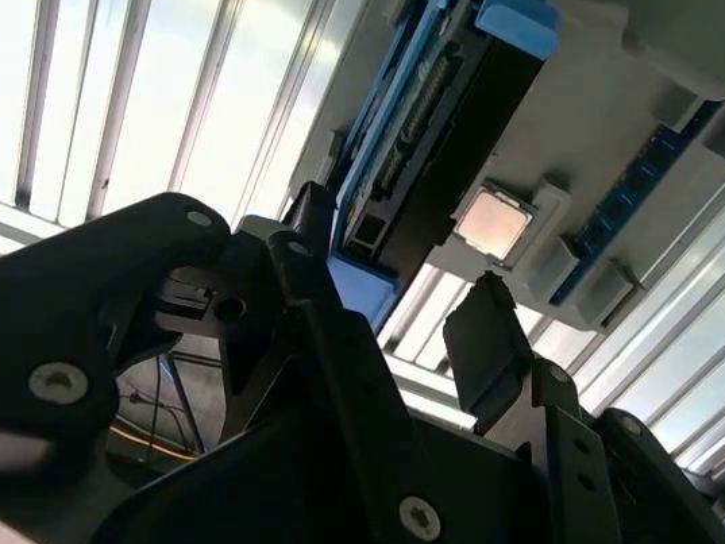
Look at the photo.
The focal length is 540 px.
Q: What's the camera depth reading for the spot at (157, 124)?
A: Around 28.8 cm.
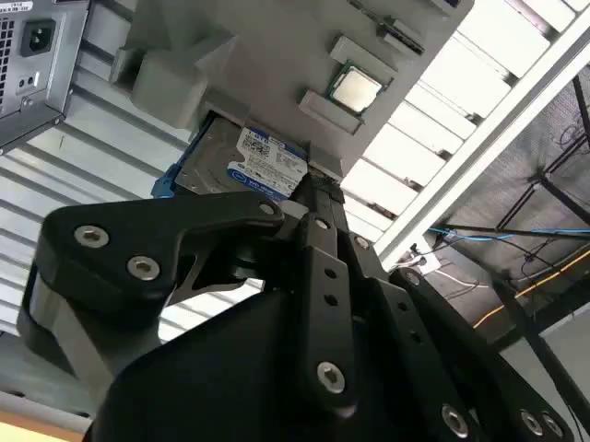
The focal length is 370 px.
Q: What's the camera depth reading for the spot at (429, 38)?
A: Around 28.0 cm.
